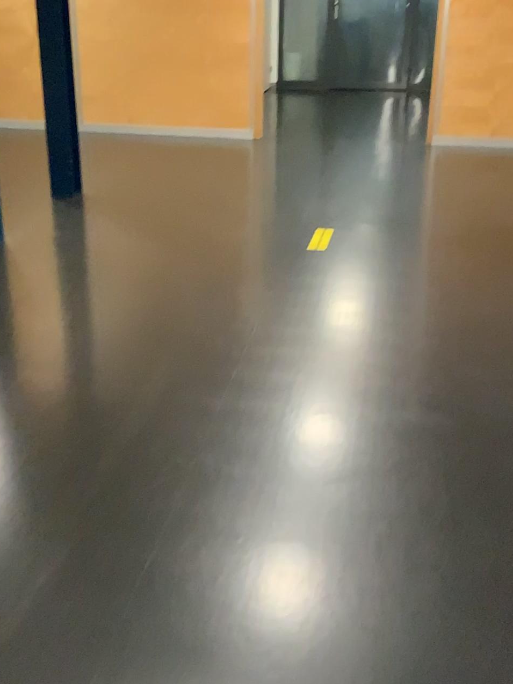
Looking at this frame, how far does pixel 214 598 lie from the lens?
6.69ft

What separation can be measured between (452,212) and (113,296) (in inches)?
85.7

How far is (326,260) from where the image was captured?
168 inches

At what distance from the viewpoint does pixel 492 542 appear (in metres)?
2.27

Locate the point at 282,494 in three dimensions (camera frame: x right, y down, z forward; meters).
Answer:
(0.07, 0.43, 2.45)

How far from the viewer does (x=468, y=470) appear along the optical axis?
2602mm

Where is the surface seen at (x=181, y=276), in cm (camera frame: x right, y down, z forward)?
(-35, -31, 406)

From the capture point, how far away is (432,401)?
3018 millimetres

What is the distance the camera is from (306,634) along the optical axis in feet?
6.37

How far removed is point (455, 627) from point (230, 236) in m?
2.87

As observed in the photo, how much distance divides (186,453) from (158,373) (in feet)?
2.00

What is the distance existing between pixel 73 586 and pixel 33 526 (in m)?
0.28

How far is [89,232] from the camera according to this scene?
15.0 ft

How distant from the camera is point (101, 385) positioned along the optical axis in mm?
3105

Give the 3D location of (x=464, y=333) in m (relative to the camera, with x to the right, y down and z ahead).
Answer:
(0.85, -0.04, 3.50)

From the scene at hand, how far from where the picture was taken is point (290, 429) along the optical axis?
2815mm
